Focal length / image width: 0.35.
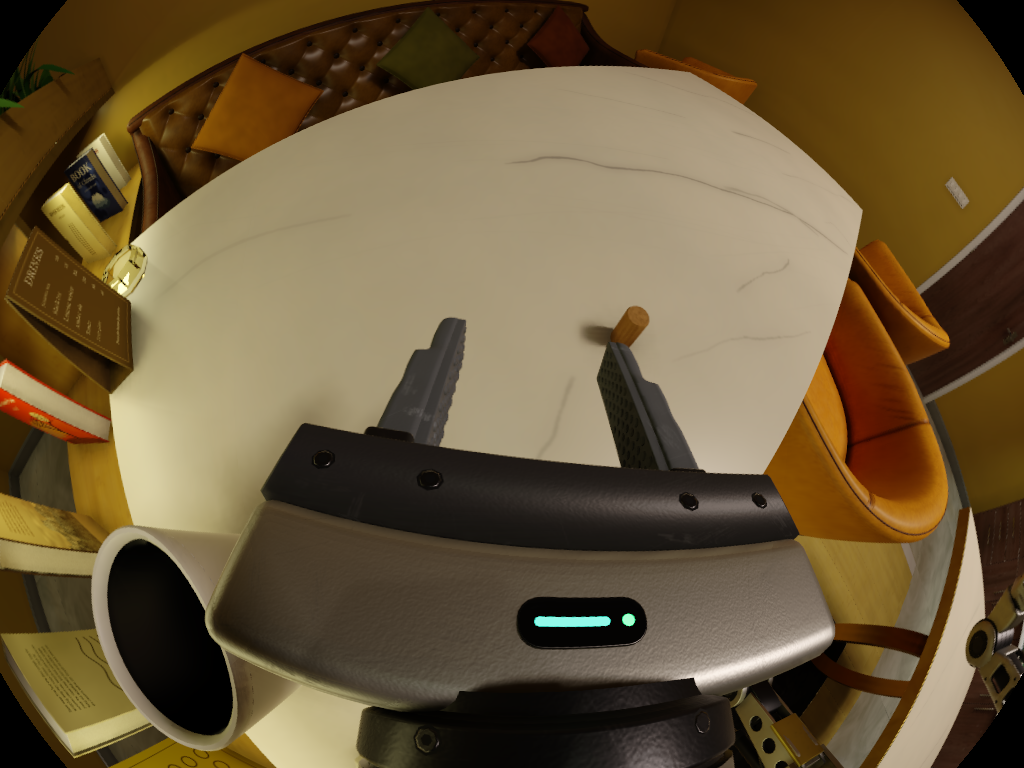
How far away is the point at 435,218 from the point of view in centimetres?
36.8

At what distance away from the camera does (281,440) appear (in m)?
0.258

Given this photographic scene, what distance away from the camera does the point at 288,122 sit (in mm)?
764

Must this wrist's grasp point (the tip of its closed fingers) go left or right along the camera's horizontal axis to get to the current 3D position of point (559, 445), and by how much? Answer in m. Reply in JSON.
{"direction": "right", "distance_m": 0.029}

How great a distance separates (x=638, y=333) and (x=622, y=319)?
0.019 meters

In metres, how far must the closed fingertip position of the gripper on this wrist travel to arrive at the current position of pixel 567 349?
0.174

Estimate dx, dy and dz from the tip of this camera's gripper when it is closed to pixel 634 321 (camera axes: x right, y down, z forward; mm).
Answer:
(95, -39, 135)

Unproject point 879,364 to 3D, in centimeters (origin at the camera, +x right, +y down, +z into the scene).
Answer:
(98.1, -5.2, 57.8)

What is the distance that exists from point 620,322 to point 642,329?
2.2 cm

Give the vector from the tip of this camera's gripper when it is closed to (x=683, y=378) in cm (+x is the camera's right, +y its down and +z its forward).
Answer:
(16.0, 0.9, 17.1)

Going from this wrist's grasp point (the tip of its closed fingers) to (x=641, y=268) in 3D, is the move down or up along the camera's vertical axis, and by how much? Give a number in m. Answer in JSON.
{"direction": "up", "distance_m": 0.117}

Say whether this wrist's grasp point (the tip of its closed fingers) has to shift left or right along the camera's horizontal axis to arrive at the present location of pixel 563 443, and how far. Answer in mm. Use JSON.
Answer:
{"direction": "right", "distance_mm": 32}

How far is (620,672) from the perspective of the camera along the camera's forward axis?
34mm

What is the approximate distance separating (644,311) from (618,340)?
0.038 metres

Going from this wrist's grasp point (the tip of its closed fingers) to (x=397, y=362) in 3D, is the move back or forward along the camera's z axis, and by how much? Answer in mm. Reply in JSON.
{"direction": "forward", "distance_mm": 145}

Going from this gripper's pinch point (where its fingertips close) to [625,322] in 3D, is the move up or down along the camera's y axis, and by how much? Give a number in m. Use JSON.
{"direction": "up", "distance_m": 0.039}

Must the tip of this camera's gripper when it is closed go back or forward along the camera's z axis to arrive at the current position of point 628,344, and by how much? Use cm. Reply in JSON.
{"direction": "forward", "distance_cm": 16.4}

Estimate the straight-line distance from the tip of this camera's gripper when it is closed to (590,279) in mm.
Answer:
236

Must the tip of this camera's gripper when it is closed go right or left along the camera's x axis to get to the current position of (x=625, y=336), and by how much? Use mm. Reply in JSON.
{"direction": "right", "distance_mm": 92}

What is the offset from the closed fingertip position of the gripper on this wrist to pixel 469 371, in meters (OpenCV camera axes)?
(-0.046, 0.004, 0.149)
